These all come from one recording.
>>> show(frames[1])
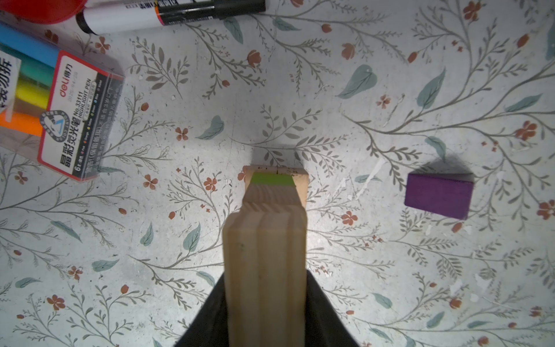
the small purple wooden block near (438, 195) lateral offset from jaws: right: 0.15 m
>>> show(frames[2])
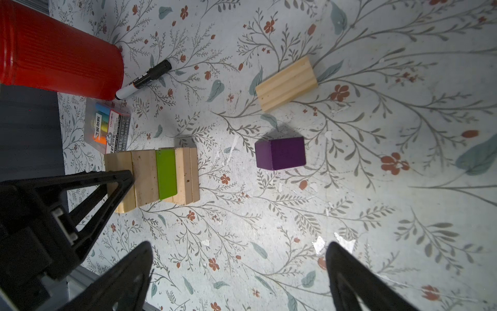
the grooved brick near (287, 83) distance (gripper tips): 0.15 m
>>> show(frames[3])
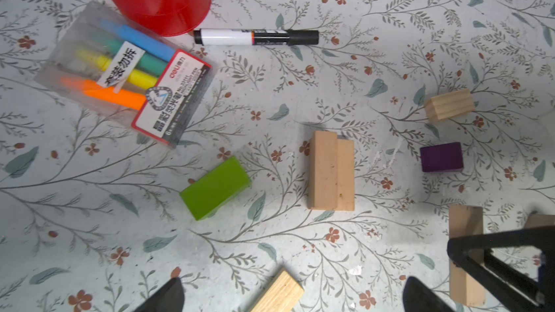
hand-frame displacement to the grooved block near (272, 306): left: 0.02 m, down: 0.12 m, forward: 0.07 m
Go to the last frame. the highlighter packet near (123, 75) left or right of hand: left
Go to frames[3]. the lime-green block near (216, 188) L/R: left
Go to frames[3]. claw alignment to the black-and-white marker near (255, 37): left: 0.04 m, up: 0.09 m
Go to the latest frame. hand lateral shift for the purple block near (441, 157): right: 0.18 m
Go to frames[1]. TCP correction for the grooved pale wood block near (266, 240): right: 0.00 m, up: 0.04 m
